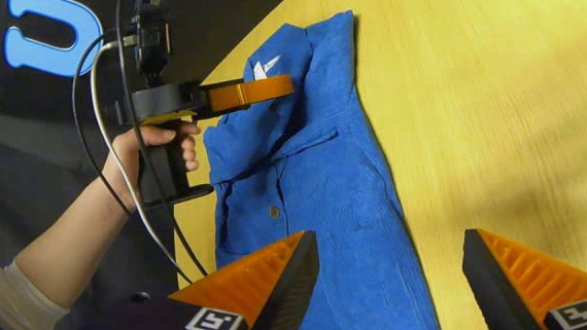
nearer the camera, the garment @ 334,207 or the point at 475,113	point at 475,113
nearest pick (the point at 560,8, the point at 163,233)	point at 560,8
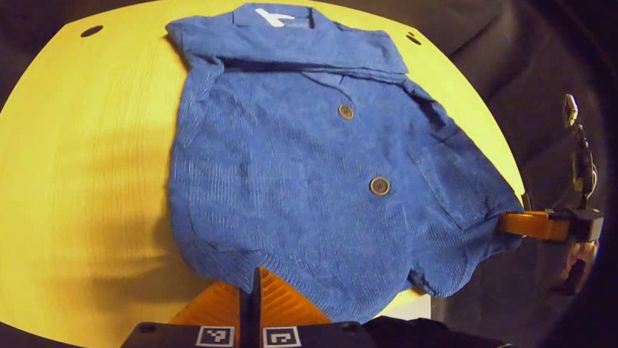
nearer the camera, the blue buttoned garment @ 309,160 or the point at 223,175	point at 223,175
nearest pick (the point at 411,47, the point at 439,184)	point at 439,184
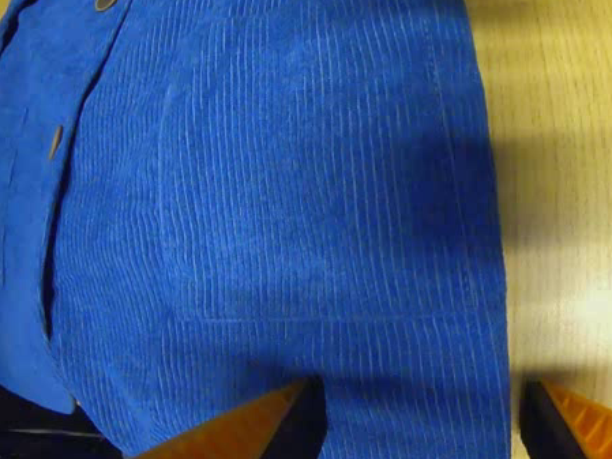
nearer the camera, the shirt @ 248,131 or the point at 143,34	shirt @ 248,131
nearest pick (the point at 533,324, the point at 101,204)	point at 533,324
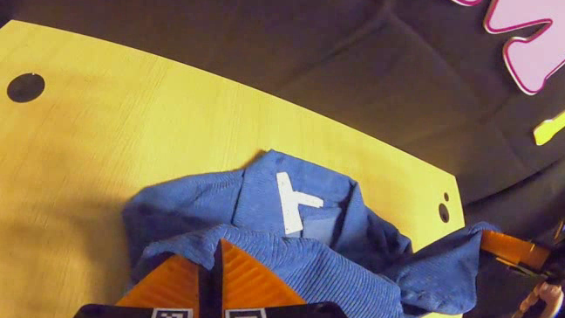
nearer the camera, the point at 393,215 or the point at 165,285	point at 165,285
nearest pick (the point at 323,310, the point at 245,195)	point at 323,310
